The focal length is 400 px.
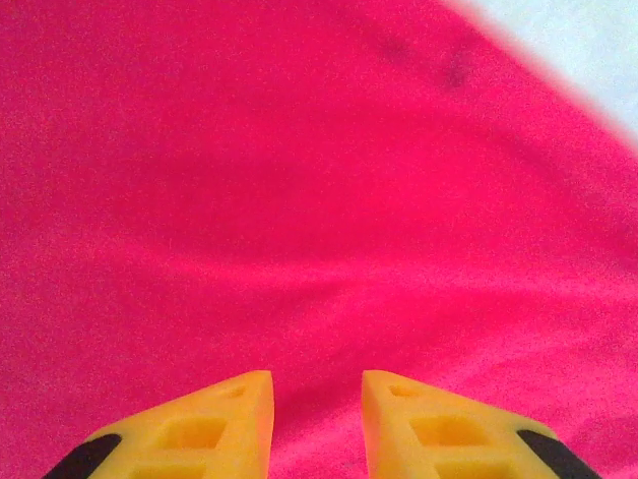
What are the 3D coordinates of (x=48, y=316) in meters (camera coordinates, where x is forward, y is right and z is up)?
(0.116, -0.080, -0.023)

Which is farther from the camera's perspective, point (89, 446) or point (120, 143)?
point (120, 143)

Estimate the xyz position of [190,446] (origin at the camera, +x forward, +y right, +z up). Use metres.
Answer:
(0.072, -0.024, -0.038)

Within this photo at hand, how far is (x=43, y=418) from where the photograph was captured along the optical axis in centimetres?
12.3

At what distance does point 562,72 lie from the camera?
0.14 meters

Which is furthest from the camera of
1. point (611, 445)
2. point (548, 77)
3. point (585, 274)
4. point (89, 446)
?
point (611, 445)

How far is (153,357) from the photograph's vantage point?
127mm

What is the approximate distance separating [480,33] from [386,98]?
0.04 meters

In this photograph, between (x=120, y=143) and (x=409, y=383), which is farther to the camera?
(x=120, y=143)

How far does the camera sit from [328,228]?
0.13 meters

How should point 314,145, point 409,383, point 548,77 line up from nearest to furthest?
point 409,383
point 314,145
point 548,77

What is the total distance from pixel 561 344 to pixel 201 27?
18.7 cm

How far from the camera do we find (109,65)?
10.4 centimetres

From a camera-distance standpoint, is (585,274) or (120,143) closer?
(120,143)

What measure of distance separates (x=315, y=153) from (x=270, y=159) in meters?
0.01

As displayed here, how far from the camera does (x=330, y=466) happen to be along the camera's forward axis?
158 mm

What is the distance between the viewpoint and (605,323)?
0.586 feet

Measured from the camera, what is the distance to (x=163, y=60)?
0.350ft

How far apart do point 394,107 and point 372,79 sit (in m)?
0.01

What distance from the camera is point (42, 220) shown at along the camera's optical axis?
0.11 meters

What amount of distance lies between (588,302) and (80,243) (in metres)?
0.20

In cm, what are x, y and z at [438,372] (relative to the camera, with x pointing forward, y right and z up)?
(15.9, 4.8, -5.3)

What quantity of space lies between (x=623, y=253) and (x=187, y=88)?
0.18 m
